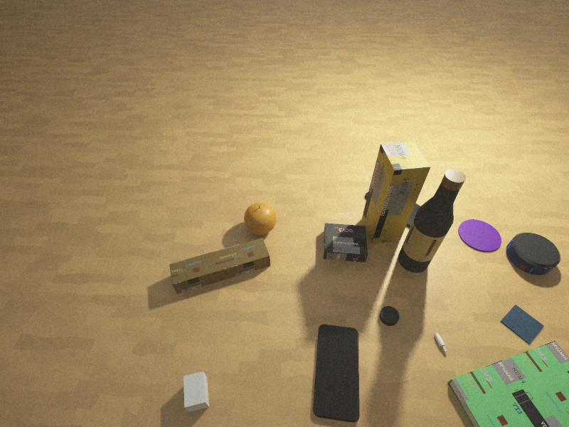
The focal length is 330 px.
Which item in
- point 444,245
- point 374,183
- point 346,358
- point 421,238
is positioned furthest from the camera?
point 444,245

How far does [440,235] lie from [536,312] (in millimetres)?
240

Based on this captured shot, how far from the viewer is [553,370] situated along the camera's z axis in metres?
0.519

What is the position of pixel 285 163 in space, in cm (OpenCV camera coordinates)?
(0.3, -13.4, 88.4)

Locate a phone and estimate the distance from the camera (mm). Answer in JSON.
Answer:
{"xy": [337, 374], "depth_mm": 528}

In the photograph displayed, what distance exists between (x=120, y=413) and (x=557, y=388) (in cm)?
66.2

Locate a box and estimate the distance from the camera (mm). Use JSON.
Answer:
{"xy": [345, 243], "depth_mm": 674}

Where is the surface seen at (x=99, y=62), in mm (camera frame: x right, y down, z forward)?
(-721, -590, 1297)

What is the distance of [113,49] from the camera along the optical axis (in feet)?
4.510

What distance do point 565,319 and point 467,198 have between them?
0.307 m

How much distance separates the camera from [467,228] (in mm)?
727

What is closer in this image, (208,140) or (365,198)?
(365,198)

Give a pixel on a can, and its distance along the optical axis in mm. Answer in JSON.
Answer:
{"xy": [533, 253], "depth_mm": 644}

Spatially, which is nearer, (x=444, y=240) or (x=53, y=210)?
(x=444, y=240)

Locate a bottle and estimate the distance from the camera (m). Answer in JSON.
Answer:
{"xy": [431, 224], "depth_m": 0.556}

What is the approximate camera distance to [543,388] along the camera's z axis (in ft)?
1.648

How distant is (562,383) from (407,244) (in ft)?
0.991

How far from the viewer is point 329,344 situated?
22.05 inches

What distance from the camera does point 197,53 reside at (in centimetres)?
134.3

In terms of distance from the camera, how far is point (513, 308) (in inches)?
23.80

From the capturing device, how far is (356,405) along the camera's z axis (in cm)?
49.9
